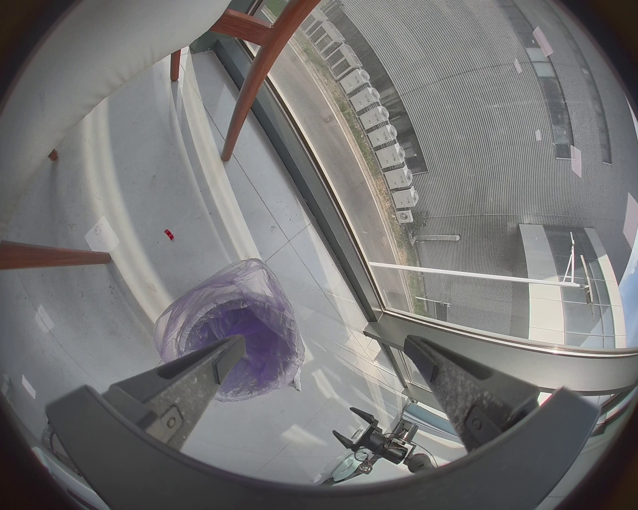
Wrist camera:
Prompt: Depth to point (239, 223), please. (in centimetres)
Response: Close to 48.7 cm.

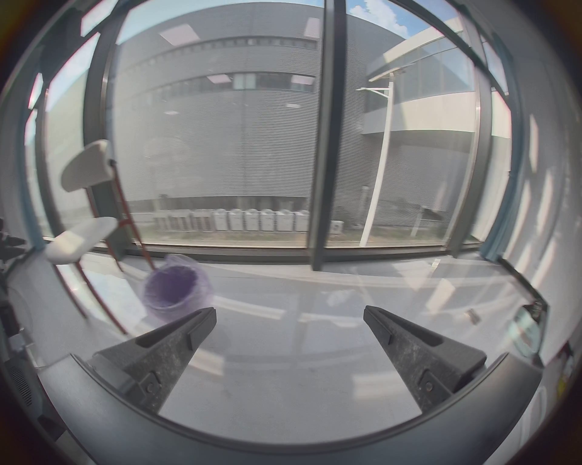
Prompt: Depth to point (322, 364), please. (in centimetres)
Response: Close to 47.5 cm.

